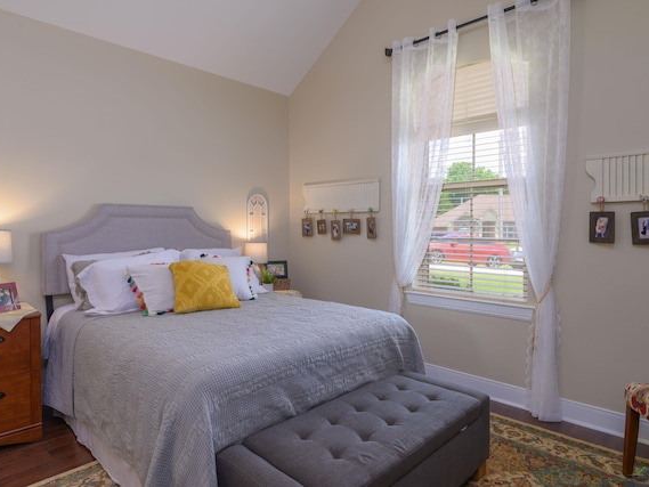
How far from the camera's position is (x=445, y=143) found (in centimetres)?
320

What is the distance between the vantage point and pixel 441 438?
175 centimetres

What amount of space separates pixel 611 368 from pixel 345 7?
353cm

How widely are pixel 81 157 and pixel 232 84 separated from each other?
5.24 feet

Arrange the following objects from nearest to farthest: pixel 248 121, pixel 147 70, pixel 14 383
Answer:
pixel 14 383
pixel 147 70
pixel 248 121

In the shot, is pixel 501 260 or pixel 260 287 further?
pixel 260 287

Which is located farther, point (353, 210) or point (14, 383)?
point (353, 210)

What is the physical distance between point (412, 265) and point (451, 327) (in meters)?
0.58

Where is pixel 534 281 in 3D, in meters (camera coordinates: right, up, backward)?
(1.39, -0.25, -2.81)

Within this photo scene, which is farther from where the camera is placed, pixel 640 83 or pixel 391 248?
pixel 391 248

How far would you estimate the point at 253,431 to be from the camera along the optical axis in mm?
1665

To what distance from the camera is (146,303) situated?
2.60 m

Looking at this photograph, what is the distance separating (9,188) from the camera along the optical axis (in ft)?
9.03

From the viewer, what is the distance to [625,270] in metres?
2.53

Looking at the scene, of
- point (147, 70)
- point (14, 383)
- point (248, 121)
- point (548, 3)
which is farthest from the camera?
point (248, 121)

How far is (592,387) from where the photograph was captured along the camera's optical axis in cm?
265

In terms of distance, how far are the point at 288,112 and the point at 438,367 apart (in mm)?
3009

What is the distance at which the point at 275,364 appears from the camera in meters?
1.78

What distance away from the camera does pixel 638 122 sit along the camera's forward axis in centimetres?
246

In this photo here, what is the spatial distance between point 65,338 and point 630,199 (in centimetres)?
345

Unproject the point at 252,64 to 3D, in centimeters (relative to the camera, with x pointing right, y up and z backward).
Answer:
(-69, 171, -395)

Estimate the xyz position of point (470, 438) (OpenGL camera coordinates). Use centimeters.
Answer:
(67, -90, -194)

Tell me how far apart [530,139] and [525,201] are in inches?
15.9
